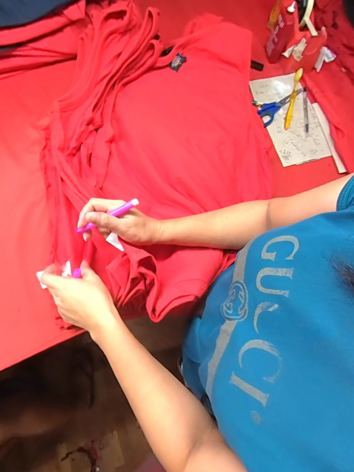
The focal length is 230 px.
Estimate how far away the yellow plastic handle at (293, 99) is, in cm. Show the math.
Edge pixels: (300, 68), (285, 130)
Real span parallel to the image plane: about 16.6 cm
Span in the image = sqrt((300 - 285)^2 + (130 - 68)^2) = 64 px
Distance from the camera = focal length * real span / span in the image = 230 * 16.6 / 64 = 59.7 cm
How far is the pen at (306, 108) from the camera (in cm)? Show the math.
Edge pixels: (304, 87), (307, 134)
Real span parallel to the image plane: about 12.1 cm
Span in the image = sqrt((307 - 304)^2 + (134 - 87)^2) = 47 px
Distance from the camera = focal length * real span / span in the image = 230 * 12.1 / 47 = 59.2 cm
